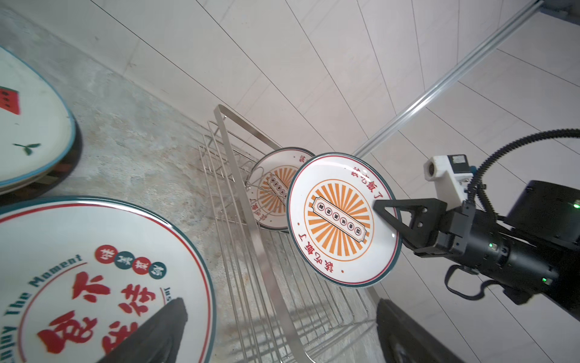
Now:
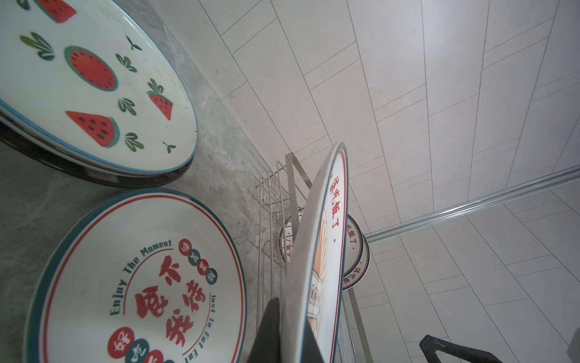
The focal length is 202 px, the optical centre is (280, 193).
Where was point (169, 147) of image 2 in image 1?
[29, 147]
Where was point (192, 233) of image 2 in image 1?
[114, 236]
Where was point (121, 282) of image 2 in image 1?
[7, 329]
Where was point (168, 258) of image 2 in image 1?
[81, 275]
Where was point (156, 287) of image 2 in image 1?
[71, 312]
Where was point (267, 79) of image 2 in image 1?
[161, 26]
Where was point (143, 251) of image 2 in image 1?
[35, 282]
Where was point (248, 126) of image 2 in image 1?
[170, 96]
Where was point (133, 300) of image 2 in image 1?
[35, 341]
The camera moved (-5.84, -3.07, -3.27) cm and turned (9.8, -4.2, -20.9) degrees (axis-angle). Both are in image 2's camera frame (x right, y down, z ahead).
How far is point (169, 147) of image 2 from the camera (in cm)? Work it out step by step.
In image 1: (29, 147)
Lens distortion: small
Without the rotation = (29, 147) rotated by (-9.8, 4.2, 20.9) degrees = (97, 111)
Disparity in x = 97 - 169 = -72 px
Pixels from centre = 97 - 280 = -183 px
Depth = (focal length × move right - pixels from centre × move ahead) / disparity = (202 × (-5.84) - (-183) × (-3.27)) / (-72) = (-1179.68 - 598.41) / (-72) = -1778.09 / (-72) = 24.7 cm
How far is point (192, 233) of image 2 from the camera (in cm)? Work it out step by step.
In image 1: (114, 236)
Lens distortion: small
Without the rotation = (114, 236) rotated by (-9.8, 4.2, 20.9) degrees = (123, 210)
Disparity in x = 123 - 192 = -69 px
Pixels from centre = 123 - 280 = -157 px
Depth = (focal length × move right - pixels from centre × move ahead) / disparity = (202 × (-5.84) - (-157) × (-3.27)) / (-69) = (-1179.68 - 513.39) / (-69) = -1693.07 / (-69) = 24.5 cm
